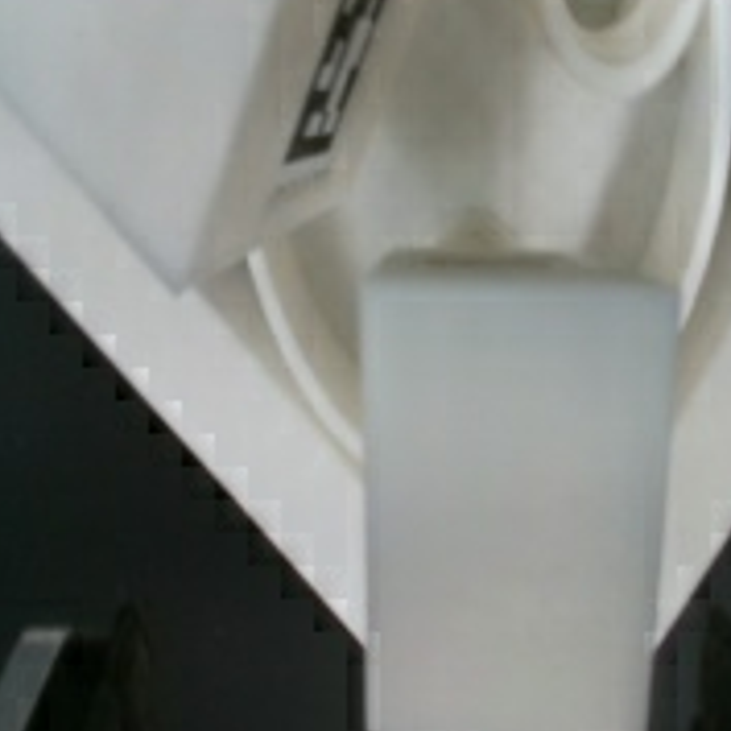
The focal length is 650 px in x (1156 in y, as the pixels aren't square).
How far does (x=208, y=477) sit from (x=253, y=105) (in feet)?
0.400

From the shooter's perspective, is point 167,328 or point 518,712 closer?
point 518,712

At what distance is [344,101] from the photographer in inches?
4.17

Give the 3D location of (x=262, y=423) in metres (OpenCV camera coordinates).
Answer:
(-0.023, 0.007, 0.147)

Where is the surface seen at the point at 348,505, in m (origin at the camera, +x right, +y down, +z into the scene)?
(-0.004, 0.018, 0.150)

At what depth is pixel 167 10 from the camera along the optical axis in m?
0.069

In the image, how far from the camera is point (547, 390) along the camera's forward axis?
0.239 ft

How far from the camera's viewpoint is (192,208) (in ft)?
0.242

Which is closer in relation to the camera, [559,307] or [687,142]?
[559,307]

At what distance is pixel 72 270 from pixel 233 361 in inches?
1.41

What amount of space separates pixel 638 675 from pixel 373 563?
33 mm

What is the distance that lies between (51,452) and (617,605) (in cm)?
16.3

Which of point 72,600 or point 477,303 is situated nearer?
point 477,303

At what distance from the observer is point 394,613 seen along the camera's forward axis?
8.1cm

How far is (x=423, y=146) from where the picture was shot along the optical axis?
0.491 ft

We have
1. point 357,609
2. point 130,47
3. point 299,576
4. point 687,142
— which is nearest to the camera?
point 130,47

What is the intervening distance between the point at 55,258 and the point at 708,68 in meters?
0.137

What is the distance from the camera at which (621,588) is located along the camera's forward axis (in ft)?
0.254

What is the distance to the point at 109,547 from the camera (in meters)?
0.194

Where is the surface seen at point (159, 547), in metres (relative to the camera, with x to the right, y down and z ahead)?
(-0.060, 0.030, 0.193)

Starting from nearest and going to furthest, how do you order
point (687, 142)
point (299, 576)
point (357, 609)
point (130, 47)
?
point (130, 47) → point (687, 142) → point (357, 609) → point (299, 576)

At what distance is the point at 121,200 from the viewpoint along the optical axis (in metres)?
0.074
